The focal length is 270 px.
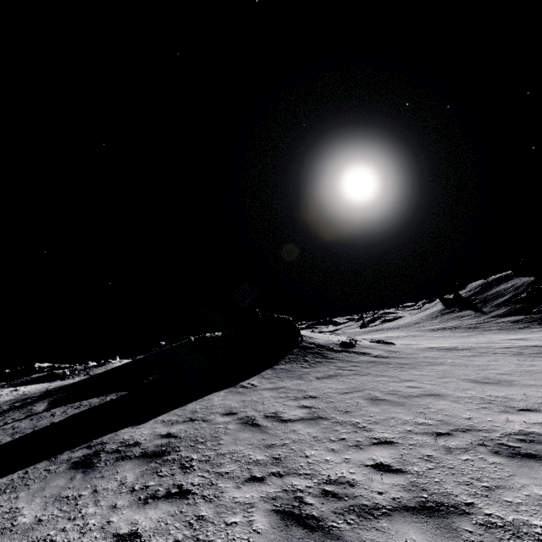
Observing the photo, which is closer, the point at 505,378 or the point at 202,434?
the point at 202,434

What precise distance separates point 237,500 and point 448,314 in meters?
59.2

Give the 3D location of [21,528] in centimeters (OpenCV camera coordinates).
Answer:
(-406, 420, 441)

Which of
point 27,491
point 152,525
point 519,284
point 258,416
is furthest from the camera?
point 519,284

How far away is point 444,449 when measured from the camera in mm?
5246

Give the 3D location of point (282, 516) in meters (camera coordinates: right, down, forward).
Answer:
(0.16, 3.48, 3.84)

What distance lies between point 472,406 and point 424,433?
7.81 ft

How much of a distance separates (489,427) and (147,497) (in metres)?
7.10

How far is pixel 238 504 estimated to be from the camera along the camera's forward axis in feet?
13.8

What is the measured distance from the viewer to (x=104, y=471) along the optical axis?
608cm

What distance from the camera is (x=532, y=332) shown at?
26703 mm

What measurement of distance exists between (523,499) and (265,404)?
6945mm

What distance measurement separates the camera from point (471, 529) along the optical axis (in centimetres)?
327

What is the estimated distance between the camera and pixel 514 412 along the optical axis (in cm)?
664

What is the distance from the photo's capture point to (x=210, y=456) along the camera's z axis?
6.01 meters

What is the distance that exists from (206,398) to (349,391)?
5707mm

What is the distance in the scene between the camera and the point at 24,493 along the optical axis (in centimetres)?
566

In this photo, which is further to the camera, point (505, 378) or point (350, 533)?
point (505, 378)

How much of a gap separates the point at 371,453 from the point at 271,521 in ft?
8.43

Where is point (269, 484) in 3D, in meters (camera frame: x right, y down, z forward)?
(-0.02, 3.67, 4.66)

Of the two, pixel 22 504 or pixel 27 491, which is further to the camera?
pixel 27 491

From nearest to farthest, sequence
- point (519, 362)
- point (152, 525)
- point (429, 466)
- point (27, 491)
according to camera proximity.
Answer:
point (152, 525) → point (429, 466) → point (27, 491) → point (519, 362)

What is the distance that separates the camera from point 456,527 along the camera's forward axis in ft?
10.9
